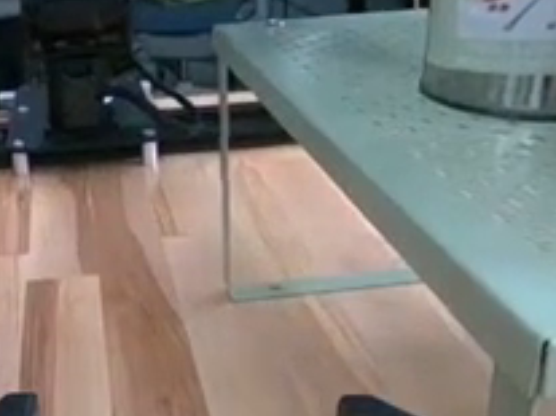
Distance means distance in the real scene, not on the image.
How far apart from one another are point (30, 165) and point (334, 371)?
0.380 metres

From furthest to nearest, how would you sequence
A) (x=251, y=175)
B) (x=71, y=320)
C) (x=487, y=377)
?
(x=251, y=175), (x=71, y=320), (x=487, y=377)

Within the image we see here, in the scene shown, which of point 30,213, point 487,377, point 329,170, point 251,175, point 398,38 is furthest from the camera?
point 251,175

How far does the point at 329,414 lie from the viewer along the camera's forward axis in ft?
1.302

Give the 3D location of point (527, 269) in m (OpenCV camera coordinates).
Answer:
(0.048, 0.013, 0.183)

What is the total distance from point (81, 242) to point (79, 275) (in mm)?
48

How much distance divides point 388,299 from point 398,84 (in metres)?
0.208

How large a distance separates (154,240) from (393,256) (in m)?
0.152

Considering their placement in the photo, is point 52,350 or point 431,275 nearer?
point 431,275

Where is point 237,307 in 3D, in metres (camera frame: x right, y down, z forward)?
(-0.024, 0.056, 0.489)

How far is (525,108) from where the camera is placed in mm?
280

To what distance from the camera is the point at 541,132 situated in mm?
267

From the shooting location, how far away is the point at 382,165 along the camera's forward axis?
0.241 meters

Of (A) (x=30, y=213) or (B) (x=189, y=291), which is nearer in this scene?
(B) (x=189, y=291)

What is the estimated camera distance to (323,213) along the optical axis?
619 millimetres

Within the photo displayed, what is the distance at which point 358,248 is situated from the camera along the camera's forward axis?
1.848 feet

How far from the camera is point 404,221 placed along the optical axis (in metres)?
0.213

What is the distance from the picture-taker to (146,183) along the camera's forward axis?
671 mm

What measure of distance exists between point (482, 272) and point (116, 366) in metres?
0.281

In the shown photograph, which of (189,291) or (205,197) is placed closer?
(189,291)

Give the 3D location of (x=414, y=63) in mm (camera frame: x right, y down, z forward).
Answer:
(49, -53, 347)

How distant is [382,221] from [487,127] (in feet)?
0.203

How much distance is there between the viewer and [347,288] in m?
0.512
